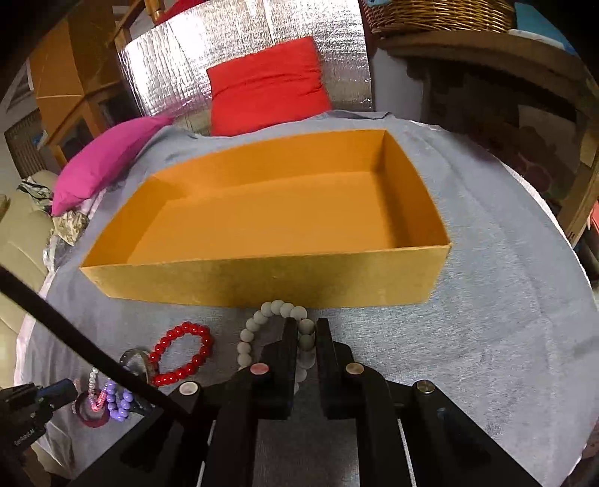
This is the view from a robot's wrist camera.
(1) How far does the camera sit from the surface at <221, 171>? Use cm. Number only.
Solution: 27.5
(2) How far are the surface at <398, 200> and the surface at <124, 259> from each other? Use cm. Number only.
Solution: 35.8
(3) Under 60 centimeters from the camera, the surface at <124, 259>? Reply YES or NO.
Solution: YES
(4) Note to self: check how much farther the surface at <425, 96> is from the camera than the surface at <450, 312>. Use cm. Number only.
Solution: 50.4
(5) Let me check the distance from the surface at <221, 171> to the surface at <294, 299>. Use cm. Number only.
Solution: 21.5
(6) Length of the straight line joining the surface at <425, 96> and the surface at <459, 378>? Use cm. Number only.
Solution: 100.6
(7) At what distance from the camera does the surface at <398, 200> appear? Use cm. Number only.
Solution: 20.8
